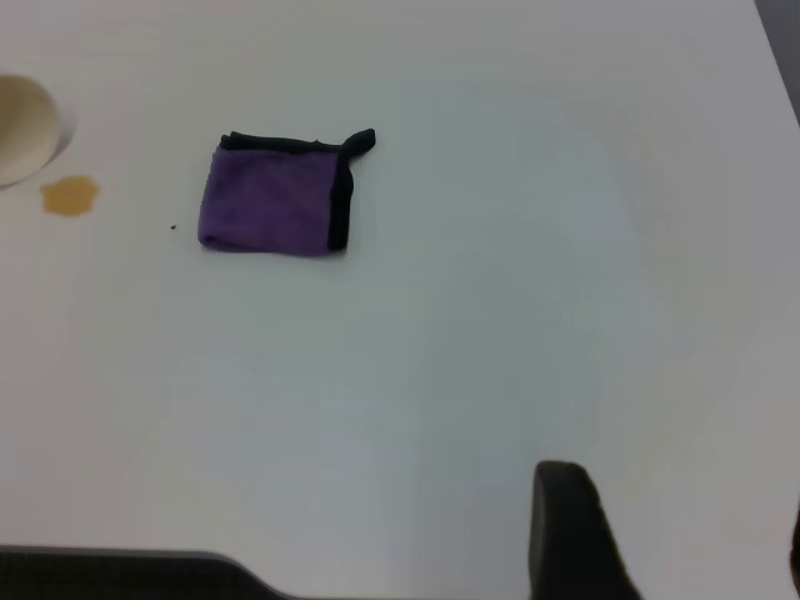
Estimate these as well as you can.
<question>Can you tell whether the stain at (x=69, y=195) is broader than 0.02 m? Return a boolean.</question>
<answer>True</answer>
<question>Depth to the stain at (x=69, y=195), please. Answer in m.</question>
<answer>0.597</answer>
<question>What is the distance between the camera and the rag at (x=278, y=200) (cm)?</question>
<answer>58.0</answer>
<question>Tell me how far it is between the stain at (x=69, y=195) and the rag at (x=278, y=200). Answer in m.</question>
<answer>0.165</answer>
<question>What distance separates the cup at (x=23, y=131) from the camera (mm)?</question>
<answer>620</answer>
